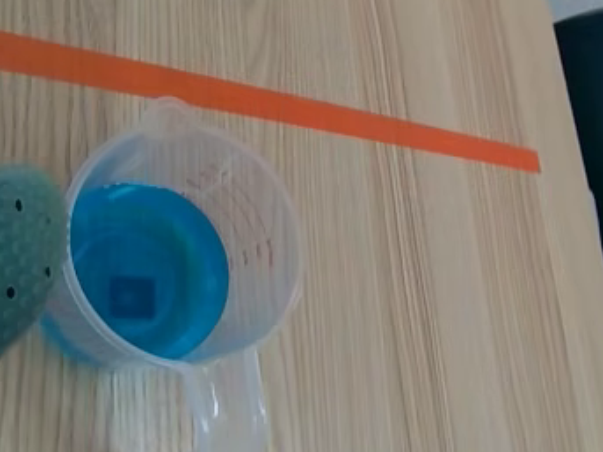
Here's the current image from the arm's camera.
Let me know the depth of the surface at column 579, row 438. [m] 0.483 m
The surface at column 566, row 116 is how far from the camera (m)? 0.583 m
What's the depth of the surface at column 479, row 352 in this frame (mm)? 452 mm
